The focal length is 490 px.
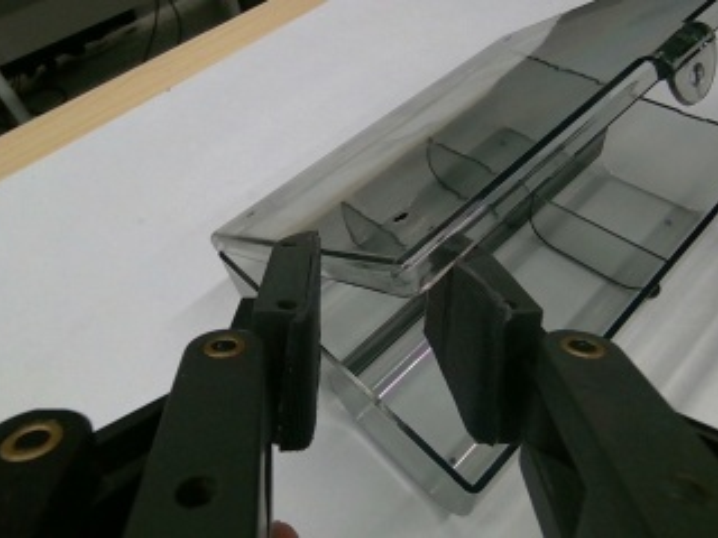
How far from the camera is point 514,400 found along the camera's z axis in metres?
0.077

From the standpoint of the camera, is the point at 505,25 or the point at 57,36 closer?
the point at 505,25

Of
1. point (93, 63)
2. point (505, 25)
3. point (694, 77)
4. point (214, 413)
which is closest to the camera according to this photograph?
point (214, 413)

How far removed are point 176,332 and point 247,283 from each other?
0.060 meters

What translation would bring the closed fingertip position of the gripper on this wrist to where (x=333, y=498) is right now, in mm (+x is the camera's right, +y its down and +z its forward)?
(-15, 78, 57)

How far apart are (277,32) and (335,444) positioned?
32.9 centimetres

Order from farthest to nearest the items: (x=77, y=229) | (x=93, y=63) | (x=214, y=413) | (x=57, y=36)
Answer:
(x=93, y=63), (x=57, y=36), (x=77, y=229), (x=214, y=413)

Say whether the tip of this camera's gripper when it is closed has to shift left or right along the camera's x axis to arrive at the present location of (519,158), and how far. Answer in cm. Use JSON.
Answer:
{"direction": "right", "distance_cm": 3.2}

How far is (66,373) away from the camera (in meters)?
0.209

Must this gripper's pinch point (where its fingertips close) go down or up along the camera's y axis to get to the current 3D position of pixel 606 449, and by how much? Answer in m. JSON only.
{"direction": "down", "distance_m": 0.018}

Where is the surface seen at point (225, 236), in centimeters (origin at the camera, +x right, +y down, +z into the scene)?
(-5.2, -1.3, 18.6)

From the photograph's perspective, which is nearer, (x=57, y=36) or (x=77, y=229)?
(x=77, y=229)

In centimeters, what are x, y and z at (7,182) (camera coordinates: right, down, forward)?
(-22.4, -5.5, 30.0)

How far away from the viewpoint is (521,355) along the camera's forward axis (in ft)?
0.244

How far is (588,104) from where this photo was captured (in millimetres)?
134

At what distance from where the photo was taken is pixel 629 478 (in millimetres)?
51

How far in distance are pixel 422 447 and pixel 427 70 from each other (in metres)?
0.269

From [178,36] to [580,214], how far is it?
70.18 inches

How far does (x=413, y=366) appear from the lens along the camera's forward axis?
197 mm

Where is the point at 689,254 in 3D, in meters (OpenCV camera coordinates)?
(0.145, -0.006, 0.218)

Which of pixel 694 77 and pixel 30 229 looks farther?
pixel 30 229

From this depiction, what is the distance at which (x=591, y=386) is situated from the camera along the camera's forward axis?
6.4 centimetres

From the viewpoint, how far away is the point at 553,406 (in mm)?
66

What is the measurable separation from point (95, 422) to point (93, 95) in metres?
0.313

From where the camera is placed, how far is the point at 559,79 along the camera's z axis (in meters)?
0.168

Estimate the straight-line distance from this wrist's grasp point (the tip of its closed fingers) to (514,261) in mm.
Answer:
128

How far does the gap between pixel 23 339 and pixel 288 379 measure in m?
0.207
